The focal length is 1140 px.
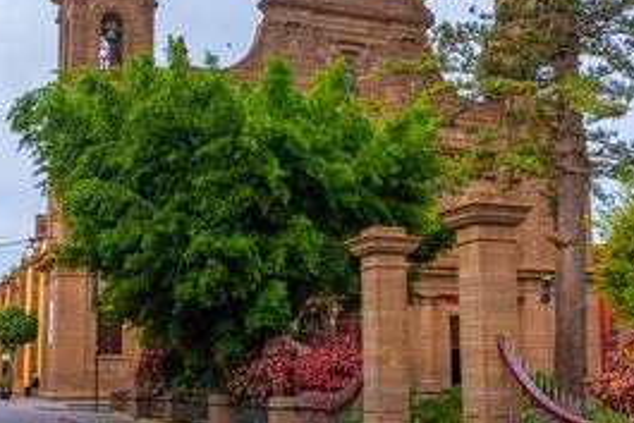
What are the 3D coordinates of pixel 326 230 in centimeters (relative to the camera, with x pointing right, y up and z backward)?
(16, -31, -1899)

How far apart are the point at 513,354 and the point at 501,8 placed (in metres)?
11.6

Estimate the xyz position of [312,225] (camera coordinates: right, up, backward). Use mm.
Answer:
(-78, -220, -18068)

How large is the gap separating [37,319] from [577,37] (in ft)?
117

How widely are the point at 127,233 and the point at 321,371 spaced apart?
369 cm

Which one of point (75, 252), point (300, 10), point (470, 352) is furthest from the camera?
point (300, 10)

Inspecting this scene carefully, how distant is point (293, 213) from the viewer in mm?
18254

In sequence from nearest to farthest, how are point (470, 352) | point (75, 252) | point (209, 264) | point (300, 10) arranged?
1. point (470, 352)
2. point (209, 264)
3. point (75, 252)
4. point (300, 10)

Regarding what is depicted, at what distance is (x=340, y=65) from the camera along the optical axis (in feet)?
71.2

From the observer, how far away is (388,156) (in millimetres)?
19317

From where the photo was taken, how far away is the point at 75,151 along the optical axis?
19.8 metres

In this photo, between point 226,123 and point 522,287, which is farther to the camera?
point 522,287

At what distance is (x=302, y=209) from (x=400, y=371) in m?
5.60

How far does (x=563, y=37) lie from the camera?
20.8 metres

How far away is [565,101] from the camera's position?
777 inches

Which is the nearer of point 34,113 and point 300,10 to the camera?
point 34,113

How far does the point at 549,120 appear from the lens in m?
20.7

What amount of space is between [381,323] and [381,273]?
589 mm

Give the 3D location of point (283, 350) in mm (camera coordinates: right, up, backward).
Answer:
(-527, -2161, -18044)

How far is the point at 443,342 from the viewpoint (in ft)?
127

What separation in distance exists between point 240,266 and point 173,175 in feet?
6.11

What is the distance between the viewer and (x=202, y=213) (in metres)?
17.9

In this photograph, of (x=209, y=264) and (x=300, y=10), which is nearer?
(x=209, y=264)
